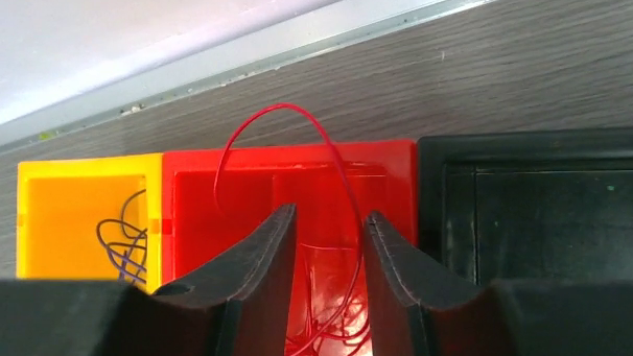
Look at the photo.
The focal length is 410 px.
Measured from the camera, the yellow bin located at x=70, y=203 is 26 cm away.
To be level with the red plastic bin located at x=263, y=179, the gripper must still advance 3 cm.
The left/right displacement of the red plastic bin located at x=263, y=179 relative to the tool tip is 3 cm left.
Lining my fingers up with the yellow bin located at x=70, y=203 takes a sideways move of 17 cm left.
